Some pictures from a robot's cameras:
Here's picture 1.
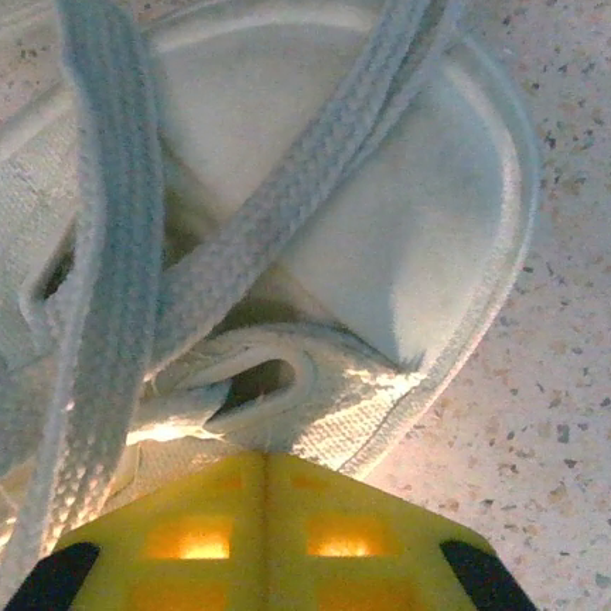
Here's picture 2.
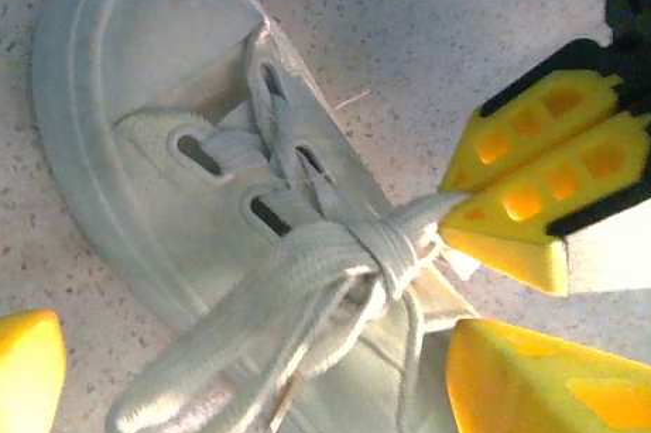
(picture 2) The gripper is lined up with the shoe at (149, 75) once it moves 34 millimeters left and 13 millimeters up.
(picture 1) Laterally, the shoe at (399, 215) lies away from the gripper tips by 19 millimeters right.
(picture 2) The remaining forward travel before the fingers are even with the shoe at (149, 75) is 97 millimeters.
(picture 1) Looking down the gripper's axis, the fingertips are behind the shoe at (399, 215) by 10 millimeters.
